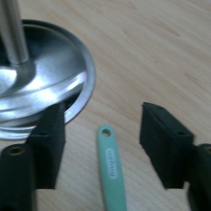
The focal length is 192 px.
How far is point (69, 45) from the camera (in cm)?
21.2
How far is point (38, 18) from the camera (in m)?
0.232
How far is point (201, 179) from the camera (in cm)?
6.0
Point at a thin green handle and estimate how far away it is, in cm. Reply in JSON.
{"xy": [111, 169], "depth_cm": 15.1}
